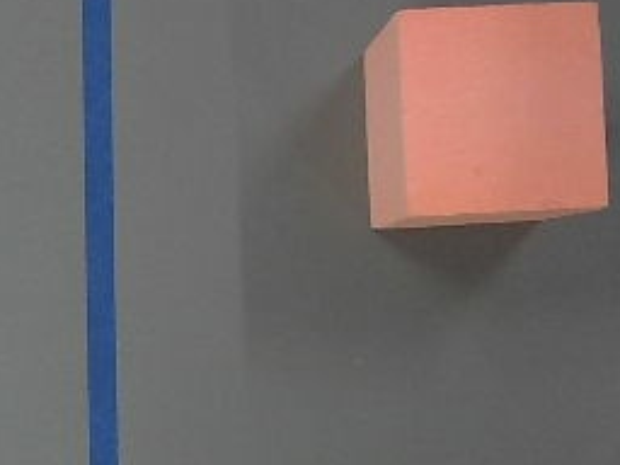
Between the surface at 408,405 and the surface at 514,245, how far is it? Give it in centimeters.

Around 6.7 centimeters.

how far away is the surface at 219,178 from the camera in this shot
Give it in centimeters.

Around 39.0 centimeters.

please estimate depth for the surface at 39,371
Give it in centimeters.

Around 38.0 centimeters.

does the surface at 260,243 sit further than 30 centimeters away from the lens

Yep.

what is distance of the surface at 408,405 to the camera
Give it in centimeters.

Around 39.7 centimeters.

Estimate depth: the surface at 514,245. Give it in centimeters.

Around 40.3 centimeters.

Between the surface at 216,214 and the surface at 219,178, how far is it? Give it in centimeters.

Around 1.3 centimeters.

